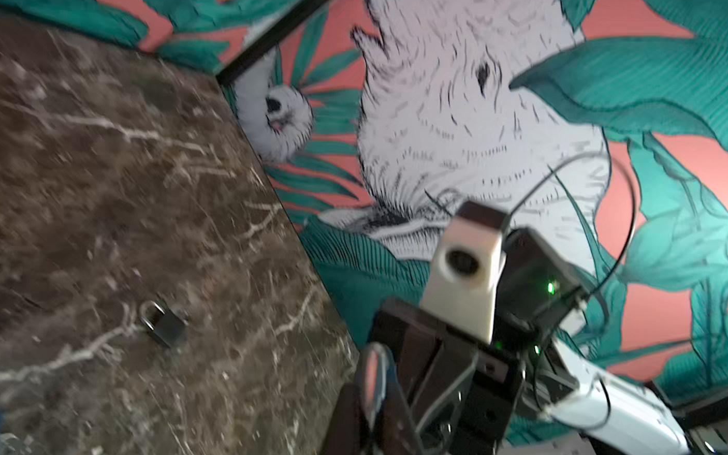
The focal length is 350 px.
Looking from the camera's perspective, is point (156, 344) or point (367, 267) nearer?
point (156, 344)

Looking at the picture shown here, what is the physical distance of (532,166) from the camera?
0.662m

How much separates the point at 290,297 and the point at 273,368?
0.426 ft

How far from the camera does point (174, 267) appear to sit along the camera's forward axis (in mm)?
451

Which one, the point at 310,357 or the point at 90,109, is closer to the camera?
the point at 90,109

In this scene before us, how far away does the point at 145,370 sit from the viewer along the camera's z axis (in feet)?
1.216

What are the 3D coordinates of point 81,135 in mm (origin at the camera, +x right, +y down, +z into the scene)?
(-338, -104, 415)

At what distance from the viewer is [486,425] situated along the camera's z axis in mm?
226

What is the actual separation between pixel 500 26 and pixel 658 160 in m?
0.359

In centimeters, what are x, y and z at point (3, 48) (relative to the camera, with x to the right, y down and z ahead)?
(-39.8, -18.5, 37.7)

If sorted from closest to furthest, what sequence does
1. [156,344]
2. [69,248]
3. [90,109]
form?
[69,248]
[156,344]
[90,109]

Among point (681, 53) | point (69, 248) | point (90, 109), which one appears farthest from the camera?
point (681, 53)

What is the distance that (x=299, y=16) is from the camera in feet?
2.370

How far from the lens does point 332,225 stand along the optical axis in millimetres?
802

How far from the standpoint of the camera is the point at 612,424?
34.8cm

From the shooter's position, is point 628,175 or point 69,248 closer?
point 69,248

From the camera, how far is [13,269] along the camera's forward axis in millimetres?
309

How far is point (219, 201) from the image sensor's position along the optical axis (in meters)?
0.577

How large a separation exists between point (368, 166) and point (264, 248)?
275 mm

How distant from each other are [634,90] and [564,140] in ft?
0.434

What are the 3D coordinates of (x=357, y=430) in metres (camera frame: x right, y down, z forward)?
(-0.001, 0.040, 0.077)

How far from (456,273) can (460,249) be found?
1.5cm

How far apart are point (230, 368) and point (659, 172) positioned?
75.3 cm
